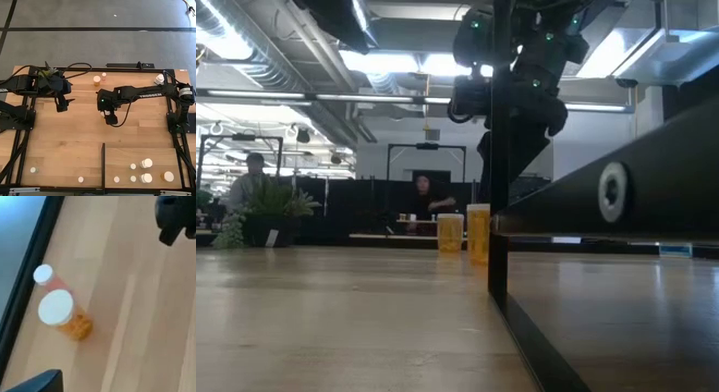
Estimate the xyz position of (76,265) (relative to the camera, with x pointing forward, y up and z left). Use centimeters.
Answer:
(50.4, 4.1, 3.0)

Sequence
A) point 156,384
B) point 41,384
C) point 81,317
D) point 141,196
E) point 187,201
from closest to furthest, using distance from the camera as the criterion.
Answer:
1. point 41,384
2. point 187,201
3. point 156,384
4. point 81,317
5. point 141,196

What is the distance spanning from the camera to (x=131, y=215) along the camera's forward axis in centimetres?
50.8

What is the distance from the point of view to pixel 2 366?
462 mm

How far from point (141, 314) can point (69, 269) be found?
14.0 cm

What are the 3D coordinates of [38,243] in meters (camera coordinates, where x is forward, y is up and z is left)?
(0.534, 0.075, 0.089)

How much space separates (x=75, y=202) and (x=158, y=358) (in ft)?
1.00

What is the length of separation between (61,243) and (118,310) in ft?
0.52

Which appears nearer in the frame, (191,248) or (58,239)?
(191,248)

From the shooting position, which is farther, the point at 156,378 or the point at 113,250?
the point at 113,250

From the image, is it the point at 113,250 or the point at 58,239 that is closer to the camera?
the point at 113,250

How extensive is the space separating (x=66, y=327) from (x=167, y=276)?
148 millimetres

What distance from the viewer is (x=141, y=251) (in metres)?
0.47

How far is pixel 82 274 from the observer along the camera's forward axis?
49.2cm

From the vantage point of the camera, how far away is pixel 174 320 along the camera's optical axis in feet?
1.32

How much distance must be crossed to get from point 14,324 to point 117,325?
15.1 cm

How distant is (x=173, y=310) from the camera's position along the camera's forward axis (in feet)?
1.34

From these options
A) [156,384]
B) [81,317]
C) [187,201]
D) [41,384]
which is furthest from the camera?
[81,317]

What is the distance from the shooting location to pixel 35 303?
0.50 m

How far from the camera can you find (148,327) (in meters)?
0.41

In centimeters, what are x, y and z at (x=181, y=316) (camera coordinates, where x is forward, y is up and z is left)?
(40.2, -2.8, -10.3)

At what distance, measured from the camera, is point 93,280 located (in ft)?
1.57

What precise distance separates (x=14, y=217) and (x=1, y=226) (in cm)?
9.2
